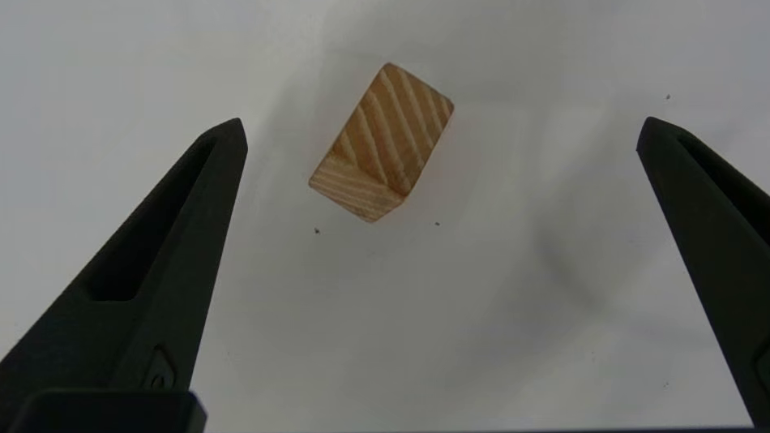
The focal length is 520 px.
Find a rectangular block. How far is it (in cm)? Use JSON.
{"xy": [381, 143], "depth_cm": 14.5}
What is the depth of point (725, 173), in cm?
9.7
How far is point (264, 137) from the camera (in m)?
0.164
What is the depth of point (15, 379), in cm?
6.2
